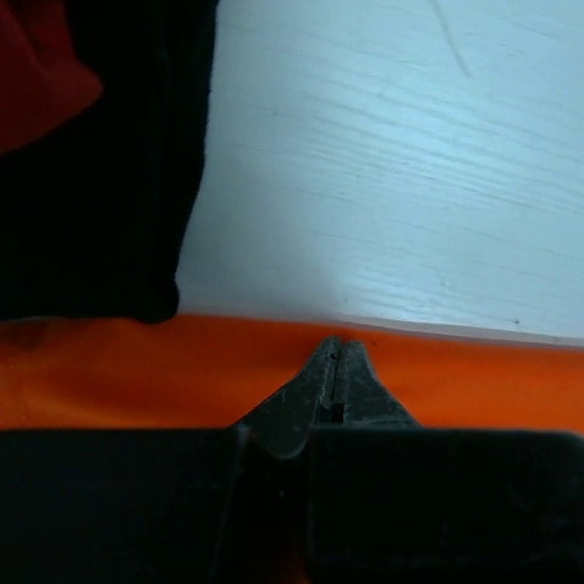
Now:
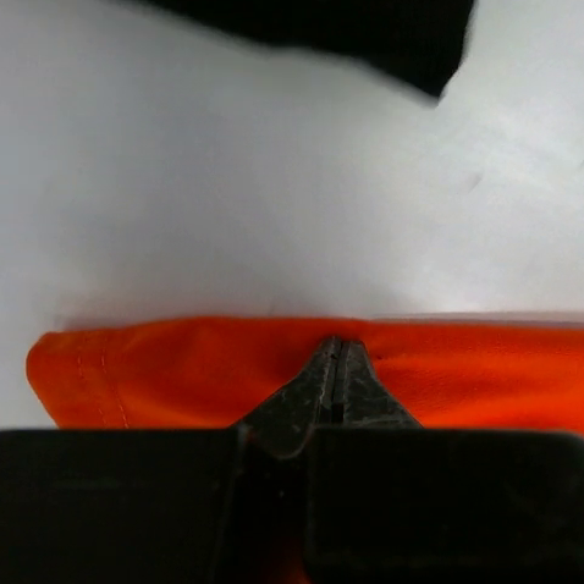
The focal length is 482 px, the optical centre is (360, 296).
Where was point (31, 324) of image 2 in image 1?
out of view
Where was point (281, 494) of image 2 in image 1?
on the gripper
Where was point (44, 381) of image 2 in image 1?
out of view
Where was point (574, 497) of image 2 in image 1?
on the gripper
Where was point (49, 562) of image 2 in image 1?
on the gripper
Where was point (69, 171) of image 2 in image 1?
out of view
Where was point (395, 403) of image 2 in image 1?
on the gripper
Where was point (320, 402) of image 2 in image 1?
on the gripper
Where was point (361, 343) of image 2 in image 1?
on the gripper
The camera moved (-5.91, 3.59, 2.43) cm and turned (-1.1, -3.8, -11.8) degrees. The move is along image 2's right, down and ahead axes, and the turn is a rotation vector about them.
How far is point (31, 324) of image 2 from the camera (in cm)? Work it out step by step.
In image 1: out of view, so can't triangulate
Estimated depth ≈ 14.3 cm
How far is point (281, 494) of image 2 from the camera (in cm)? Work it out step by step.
In image 1: it moves with the camera, so can't triangulate
Estimated depth ≈ 5.0 cm
